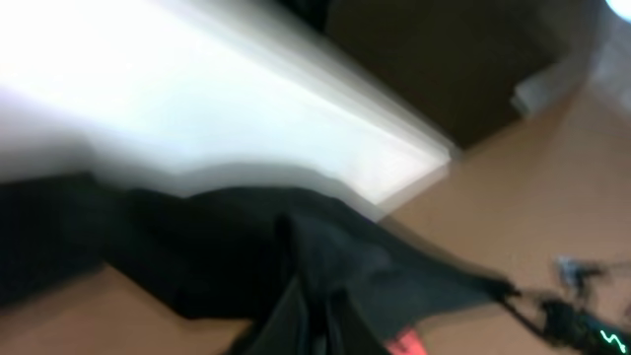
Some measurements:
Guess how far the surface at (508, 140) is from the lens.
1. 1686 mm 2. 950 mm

2. 950 mm

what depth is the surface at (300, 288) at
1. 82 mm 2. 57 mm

1. 82 mm

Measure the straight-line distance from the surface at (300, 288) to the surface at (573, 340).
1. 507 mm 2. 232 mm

1. 507 mm

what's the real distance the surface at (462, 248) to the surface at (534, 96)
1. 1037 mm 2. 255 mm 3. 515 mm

3. 515 mm

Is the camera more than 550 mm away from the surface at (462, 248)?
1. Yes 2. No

1. Yes

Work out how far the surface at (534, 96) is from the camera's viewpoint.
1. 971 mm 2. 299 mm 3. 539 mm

1. 971 mm

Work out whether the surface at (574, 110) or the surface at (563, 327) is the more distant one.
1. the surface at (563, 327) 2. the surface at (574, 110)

2. the surface at (574, 110)

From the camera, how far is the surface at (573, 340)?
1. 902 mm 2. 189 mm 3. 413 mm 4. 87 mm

3. 413 mm

